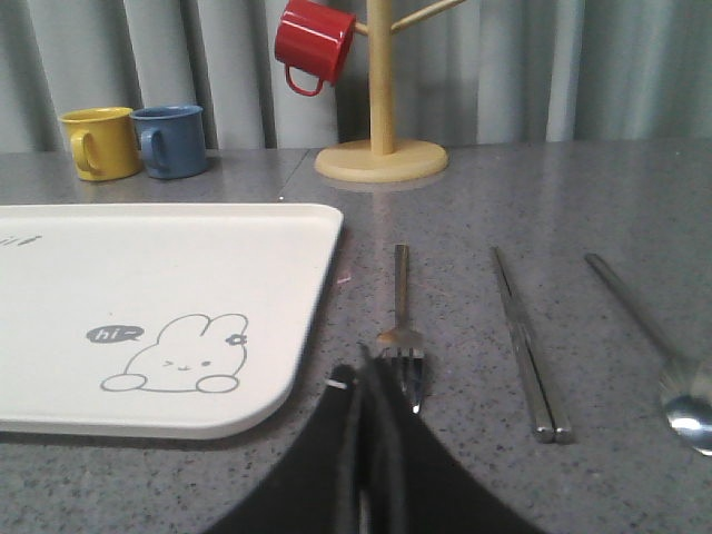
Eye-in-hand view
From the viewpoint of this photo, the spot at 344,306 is 32.9 centimetres away.
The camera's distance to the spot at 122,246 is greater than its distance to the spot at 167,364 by 14.5 centimetres.
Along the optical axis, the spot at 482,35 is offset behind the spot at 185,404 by 38.0 centimetres.
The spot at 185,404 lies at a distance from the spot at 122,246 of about 21.4 centimetres.
